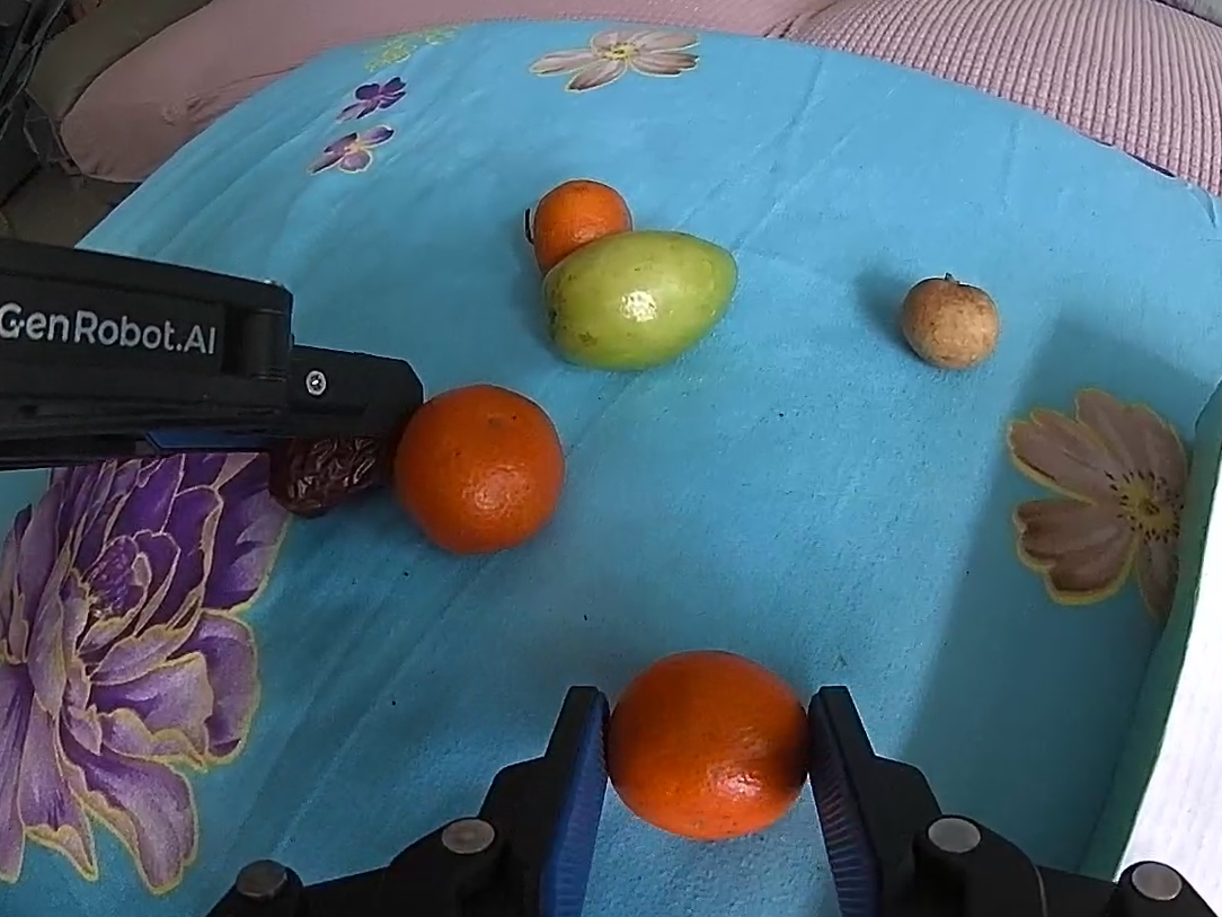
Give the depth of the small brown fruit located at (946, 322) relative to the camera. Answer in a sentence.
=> The z-distance from the camera to the small brown fruit located at (946, 322) is 6.3 in.
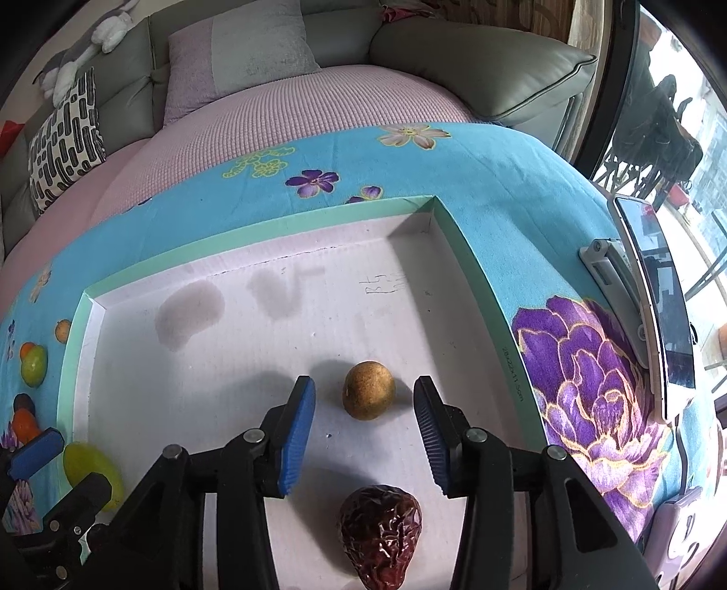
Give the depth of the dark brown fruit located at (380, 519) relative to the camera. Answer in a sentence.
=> The z-distance from the camera to the dark brown fruit located at (380, 519) is 3.1 in.
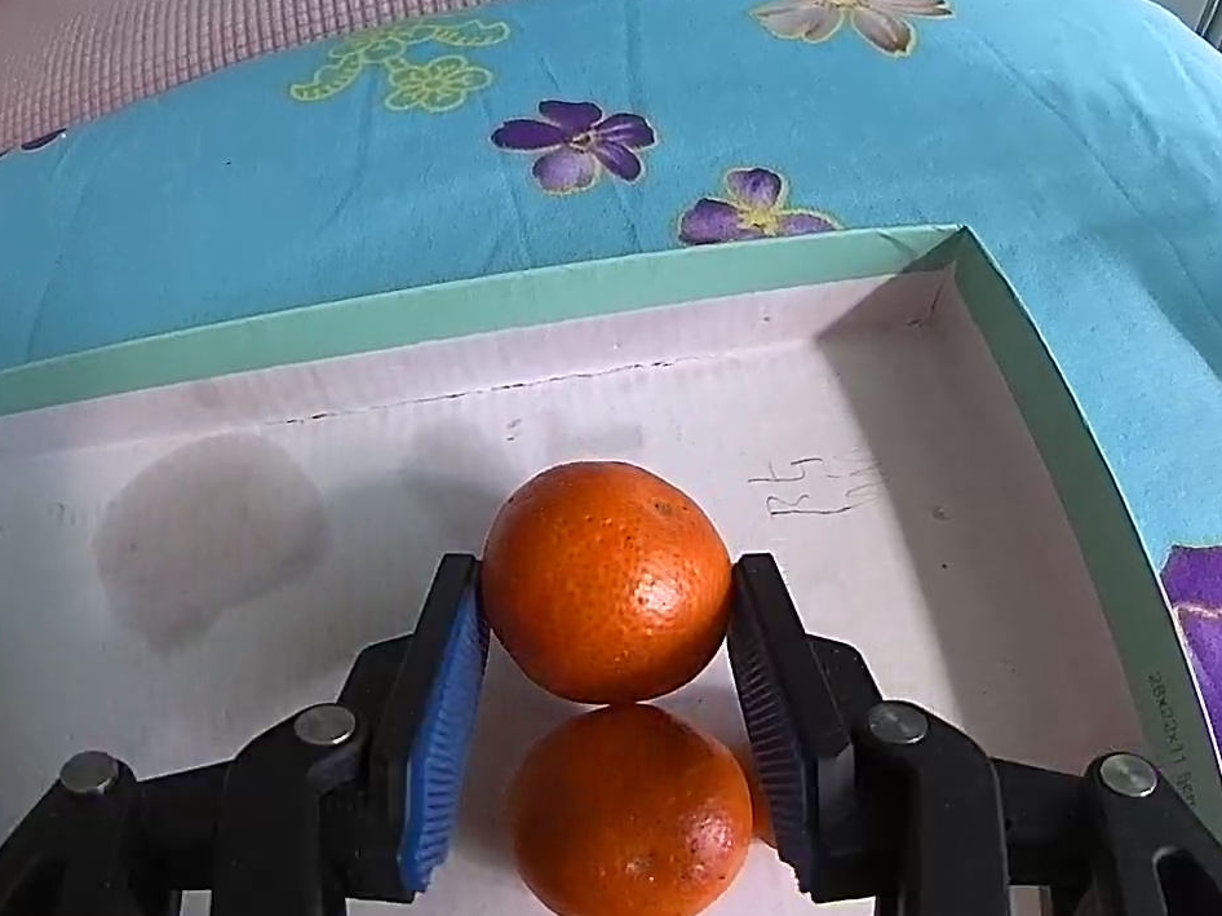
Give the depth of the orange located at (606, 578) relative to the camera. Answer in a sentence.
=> The z-distance from the camera to the orange located at (606, 578) is 4.1 in.
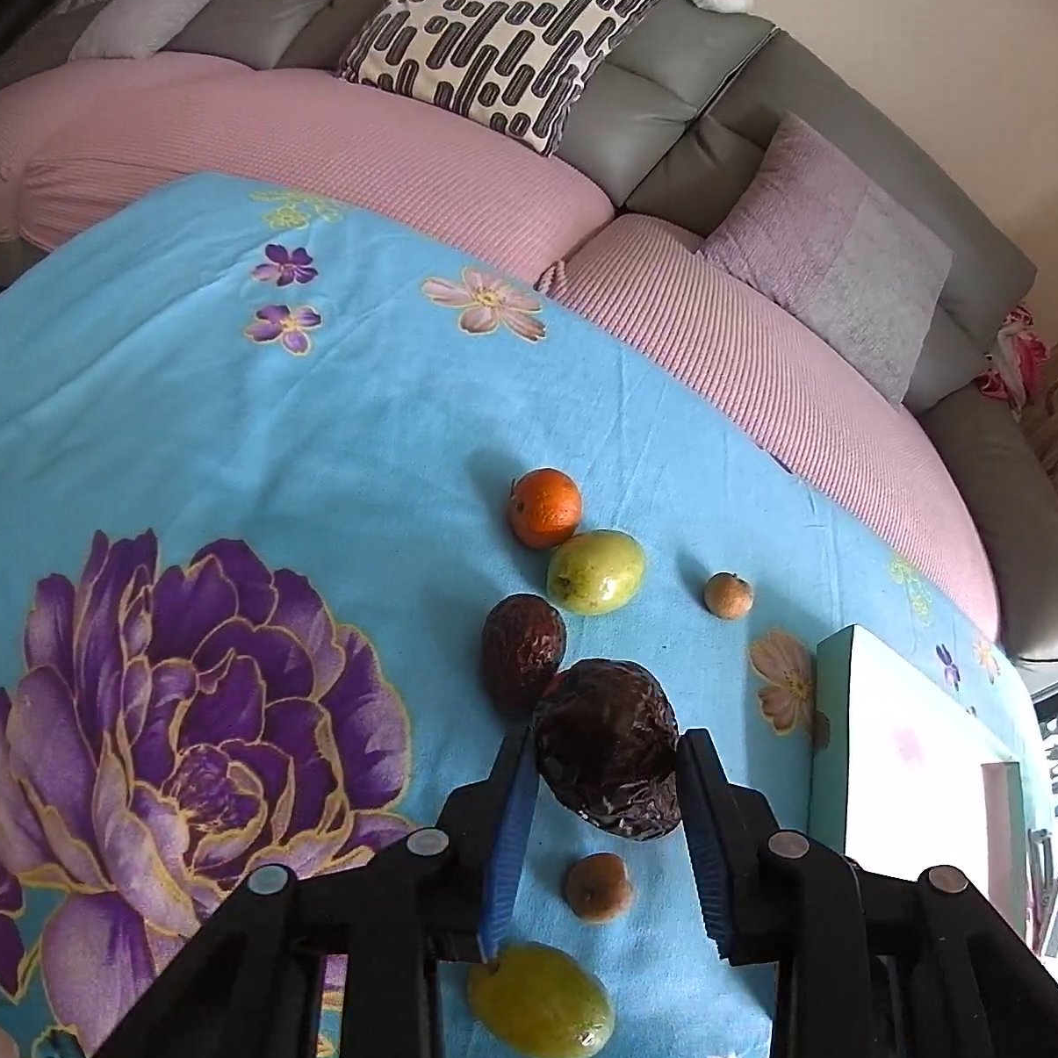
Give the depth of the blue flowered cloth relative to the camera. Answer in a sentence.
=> The z-distance from the camera to the blue flowered cloth is 6.1 in.
